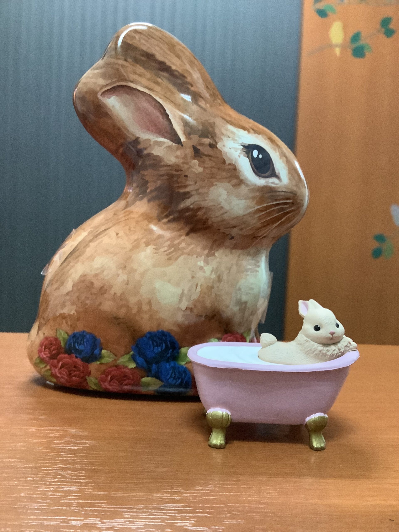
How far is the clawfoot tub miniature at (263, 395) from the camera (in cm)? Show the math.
Endpoints: (187, 352), (359, 356)
Actual size ≈ 5.4 cm
Apparent size = √((359 - 187)² + (356 - 352)²) = 172 px
Focal length ≈ 480 px
Depth = focal length · actual size / apparent size = 480 · 5.4 / 172 = 15.1 cm
